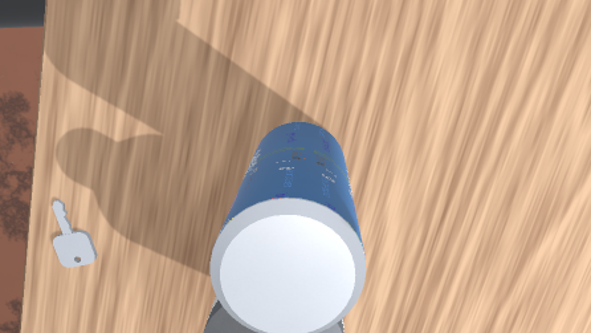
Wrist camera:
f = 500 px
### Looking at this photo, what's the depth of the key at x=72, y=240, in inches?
About 12.3 inches from the camera.

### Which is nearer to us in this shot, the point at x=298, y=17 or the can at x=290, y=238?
The can at x=290, y=238 is closer to the camera.

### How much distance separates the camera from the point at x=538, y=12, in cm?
Around 26.6 centimeters.

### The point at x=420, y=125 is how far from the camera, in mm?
The point at x=420, y=125 sits about 287 millimeters away.

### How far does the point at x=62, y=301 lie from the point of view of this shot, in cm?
Its depth is about 32.7 centimeters.

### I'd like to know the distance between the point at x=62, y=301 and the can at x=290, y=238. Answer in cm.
approx 22.6 centimeters

